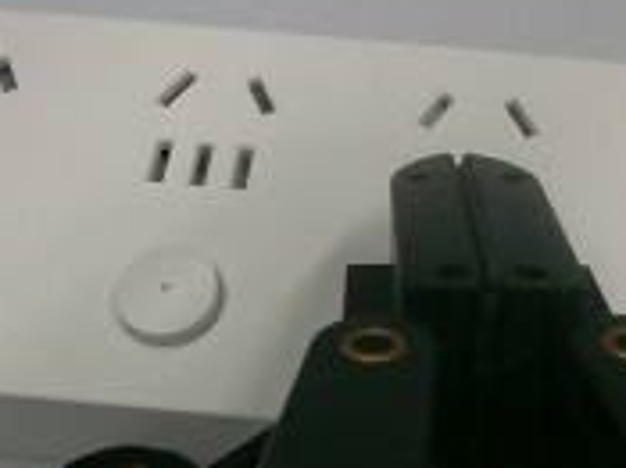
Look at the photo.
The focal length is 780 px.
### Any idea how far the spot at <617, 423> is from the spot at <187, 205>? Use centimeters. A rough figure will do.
roughly 7 centimeters

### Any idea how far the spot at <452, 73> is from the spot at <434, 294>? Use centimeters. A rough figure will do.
roughly 6 centimeters

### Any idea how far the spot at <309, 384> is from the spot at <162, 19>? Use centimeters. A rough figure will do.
roughly 13 centimeters

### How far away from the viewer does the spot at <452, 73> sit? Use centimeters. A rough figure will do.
It's 13 centimeters away.

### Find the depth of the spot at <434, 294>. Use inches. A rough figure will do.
3 inches or so.

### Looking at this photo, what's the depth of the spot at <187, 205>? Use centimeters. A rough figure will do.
Its depth is about 12 centimeters.

